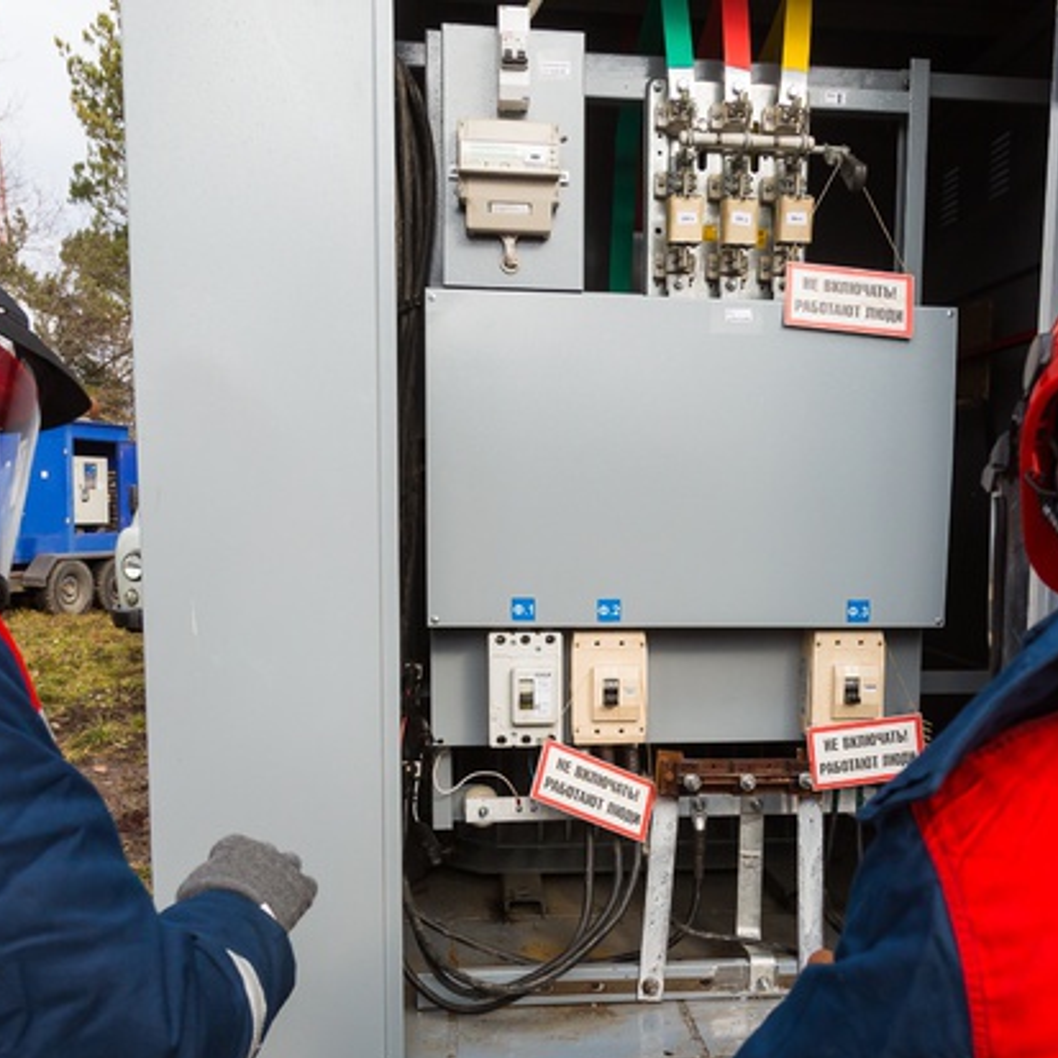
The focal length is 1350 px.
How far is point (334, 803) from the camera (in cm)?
167.7
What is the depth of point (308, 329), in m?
1.607
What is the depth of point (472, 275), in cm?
185.9
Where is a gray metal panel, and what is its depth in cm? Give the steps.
Position in the image: (680, 464)
Edge pixels: (429, 449), (946, 480)
Size in pixels = √((946 − 429)² + (480 − 449)²) = 518 px
Actual size ≈ 71.4 cm
Depth = focal length × actual size / size in pixels = 1350 × 71.4 / 518 = 186.1 cm
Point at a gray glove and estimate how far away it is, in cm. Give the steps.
Position in the image: (254, 877)
Edge pixels: (198, 867), (313, 892)
Size in pixels = √((313 − 198)² + (892 − 867)²) = 118 px
Actual size ≈ 10.3 cm
Depth = focal length × actual size / size in pixels = 1350 × 10.3 / 118 = 117.8 cm
